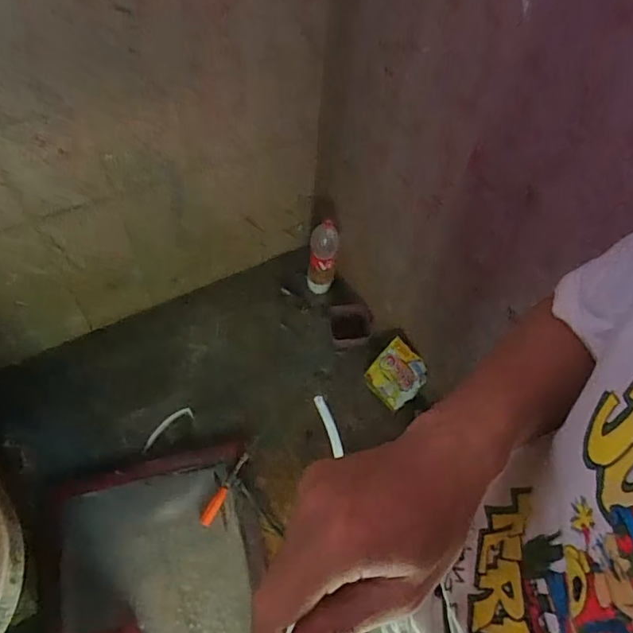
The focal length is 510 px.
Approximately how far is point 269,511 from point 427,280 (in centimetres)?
71.8

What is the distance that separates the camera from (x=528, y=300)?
0.93 m

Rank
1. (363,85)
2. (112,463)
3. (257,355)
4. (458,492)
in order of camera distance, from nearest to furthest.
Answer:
(458,492)
(363,85)
(112,463)
(257,355)

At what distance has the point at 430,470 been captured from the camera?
10.63 inches

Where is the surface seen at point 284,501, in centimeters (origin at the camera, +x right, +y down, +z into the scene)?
(-8.4, 48.6, 133.5)

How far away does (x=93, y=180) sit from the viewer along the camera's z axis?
1.20m

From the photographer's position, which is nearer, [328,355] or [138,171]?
[138,171]

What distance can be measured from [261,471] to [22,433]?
632 mm

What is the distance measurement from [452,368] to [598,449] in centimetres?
106.8

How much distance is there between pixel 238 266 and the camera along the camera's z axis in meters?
1.72

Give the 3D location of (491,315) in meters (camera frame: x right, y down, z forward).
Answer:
(0.368, -0.002, 1.068)

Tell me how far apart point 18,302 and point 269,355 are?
0.70 meters

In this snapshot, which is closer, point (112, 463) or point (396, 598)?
point (396, 598)

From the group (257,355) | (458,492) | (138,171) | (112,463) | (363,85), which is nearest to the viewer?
(458,492)

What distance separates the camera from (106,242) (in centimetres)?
137.0

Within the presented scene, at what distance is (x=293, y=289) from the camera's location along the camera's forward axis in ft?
5.44

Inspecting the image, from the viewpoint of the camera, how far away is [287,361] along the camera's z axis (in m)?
1.55

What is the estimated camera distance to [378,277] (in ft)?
4.59

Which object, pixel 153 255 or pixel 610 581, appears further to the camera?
pixel 153 255

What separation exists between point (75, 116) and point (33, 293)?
0.54 meters

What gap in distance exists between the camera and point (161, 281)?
5.198 feet

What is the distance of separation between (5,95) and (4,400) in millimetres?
798

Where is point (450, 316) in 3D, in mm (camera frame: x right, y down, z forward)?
(318, 1, 1210)
